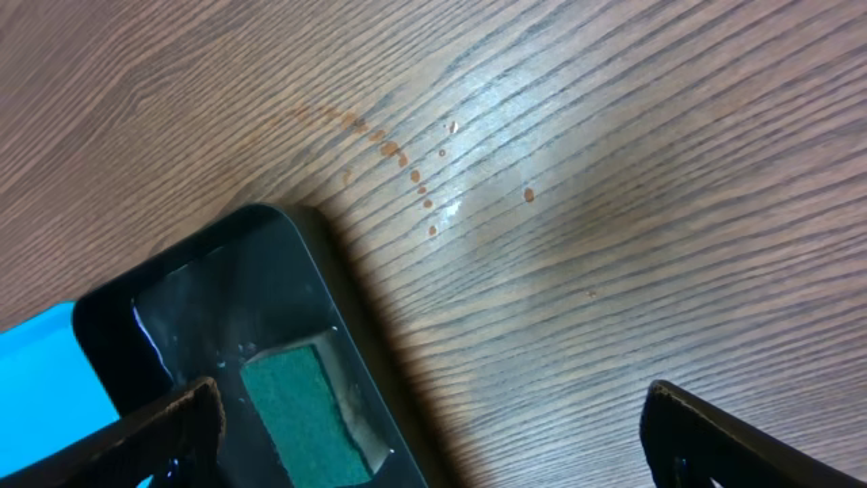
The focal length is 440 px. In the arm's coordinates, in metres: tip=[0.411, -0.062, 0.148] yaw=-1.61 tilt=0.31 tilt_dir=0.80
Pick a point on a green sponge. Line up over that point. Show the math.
Green sponge: pixel (285, 378)
Spot straight below the gripper: (496, 245)
Offset right in the picture ≈ -0.118 m
Offset up in the picture ≈ -0.082 m
Picture right, in the arm's axes = (cos(yaw), sin(yaw)) = (cos(-1.61), sin(-1.61)) = (-0.039, -0.999)
Picture up, in the arm's axes = (-sin(yaw), cos(yaw)) = (0.999, -0.039)
Move = offset right · picture right + offset up · picture up = -0.118 · (-0.039, -0.999) + (-0.082) · (0.999, -0.039) = (-0.077, 0.121) m
Target = tip + move = (0.411, -0.062) + (-0.077, 0.121) = (0.334, 0.059) m
Length of the move = √((-0.077)² + 0.121²) = 0.143 m
Already lined up (within 0.02 m)? 0.143 ≥ 0.02, so no
